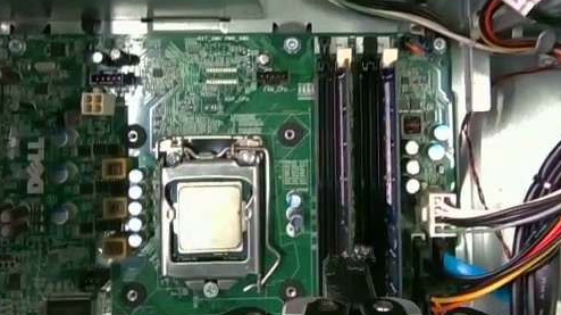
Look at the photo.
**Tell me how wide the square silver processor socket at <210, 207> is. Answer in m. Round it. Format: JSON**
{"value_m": 0.03}

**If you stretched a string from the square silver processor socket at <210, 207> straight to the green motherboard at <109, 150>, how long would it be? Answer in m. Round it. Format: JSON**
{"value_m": 0.06}

